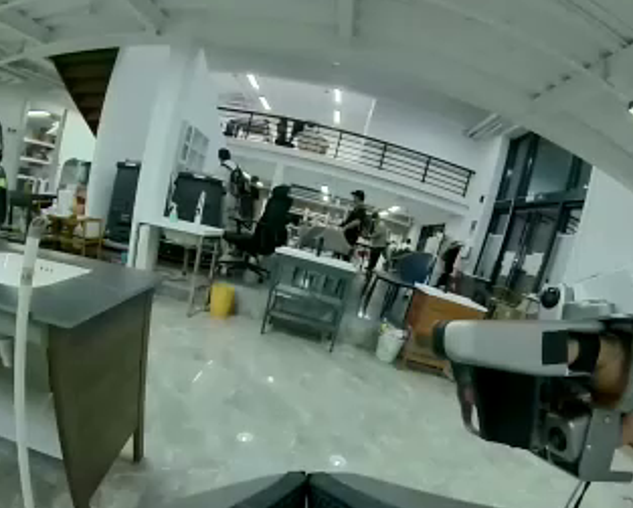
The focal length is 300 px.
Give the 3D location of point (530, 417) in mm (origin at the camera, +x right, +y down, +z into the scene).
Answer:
(153, 106, 169)

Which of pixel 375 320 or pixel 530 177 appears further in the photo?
pixel 530 177

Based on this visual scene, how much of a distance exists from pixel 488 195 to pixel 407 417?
22.793 ft

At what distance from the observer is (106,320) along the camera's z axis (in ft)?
2.03

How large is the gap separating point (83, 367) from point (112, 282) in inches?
9.12

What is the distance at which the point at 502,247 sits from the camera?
637.8 centimetres

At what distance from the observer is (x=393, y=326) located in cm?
278.6

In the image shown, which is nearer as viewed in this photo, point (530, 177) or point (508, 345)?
point (508, 345)

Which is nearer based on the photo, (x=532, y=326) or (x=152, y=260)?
(x=532, y=326)

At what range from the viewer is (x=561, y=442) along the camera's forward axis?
149 millimetres

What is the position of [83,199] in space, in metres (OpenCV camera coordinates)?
(-2.645, -0.749, 3.075)

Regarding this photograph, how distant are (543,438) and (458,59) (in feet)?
10.50

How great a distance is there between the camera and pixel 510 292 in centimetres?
508.8

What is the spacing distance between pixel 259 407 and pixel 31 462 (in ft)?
3.64

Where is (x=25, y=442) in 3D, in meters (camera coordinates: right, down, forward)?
(-0.568, 0.329, 0.371)

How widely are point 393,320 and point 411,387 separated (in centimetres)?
92.9

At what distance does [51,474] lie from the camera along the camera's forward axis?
0.68 m

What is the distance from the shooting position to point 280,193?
3.68 metres

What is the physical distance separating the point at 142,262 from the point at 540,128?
4.14 m

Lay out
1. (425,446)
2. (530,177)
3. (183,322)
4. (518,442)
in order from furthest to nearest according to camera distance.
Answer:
(530,177), (183,322), (425,446), (518,442)

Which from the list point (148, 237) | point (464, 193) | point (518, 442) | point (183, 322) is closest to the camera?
point (518, 442)

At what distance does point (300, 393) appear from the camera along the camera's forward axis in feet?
5.76

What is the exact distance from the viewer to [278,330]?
2.76 meters
